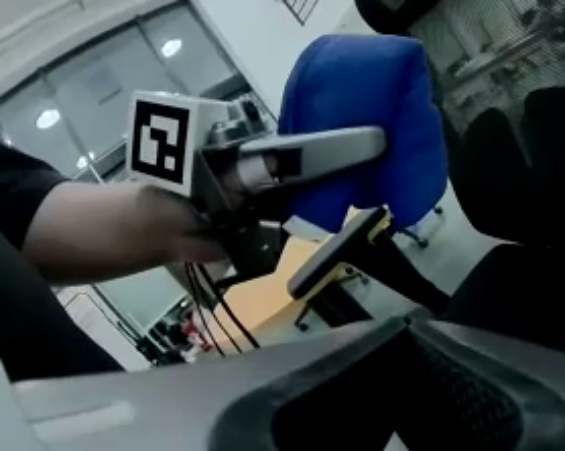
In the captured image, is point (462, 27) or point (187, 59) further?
point (187, 59)

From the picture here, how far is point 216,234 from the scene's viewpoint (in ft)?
0.83

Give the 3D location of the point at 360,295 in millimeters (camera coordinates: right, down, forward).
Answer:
(509, 494, 2096)

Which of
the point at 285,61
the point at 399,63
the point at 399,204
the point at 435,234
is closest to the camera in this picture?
the point at 399,63

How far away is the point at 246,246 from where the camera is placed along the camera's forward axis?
24.8 centimetres

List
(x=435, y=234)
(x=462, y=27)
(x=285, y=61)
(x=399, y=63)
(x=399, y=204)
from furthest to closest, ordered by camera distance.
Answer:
(x=285, y=61), (x=435, y=234), (x=462, y=27), (x=399, y=204), (x=399, y=63)

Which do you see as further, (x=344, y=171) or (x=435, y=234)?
(x=435, y=234)

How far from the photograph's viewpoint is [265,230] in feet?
0.79

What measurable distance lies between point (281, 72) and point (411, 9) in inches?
180.35

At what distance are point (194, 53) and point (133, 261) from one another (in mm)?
5261

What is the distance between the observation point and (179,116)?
20.5 cm

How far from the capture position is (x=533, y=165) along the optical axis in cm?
35.7

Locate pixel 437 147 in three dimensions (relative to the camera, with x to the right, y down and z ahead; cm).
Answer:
(11.0, -5.6, 19.7)

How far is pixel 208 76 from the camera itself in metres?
4.65

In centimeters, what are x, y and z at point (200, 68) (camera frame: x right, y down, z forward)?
(-140.9, -233.5, 463.3)

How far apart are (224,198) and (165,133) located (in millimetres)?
59

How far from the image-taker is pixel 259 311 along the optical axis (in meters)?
0.84

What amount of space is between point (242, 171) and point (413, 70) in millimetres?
138

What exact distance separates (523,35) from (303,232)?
38.6 cm

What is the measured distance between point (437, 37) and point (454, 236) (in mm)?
1609

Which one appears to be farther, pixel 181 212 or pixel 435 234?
pixel 435 234

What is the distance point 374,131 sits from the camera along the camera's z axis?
0.19 meters

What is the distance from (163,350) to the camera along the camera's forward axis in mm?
4090
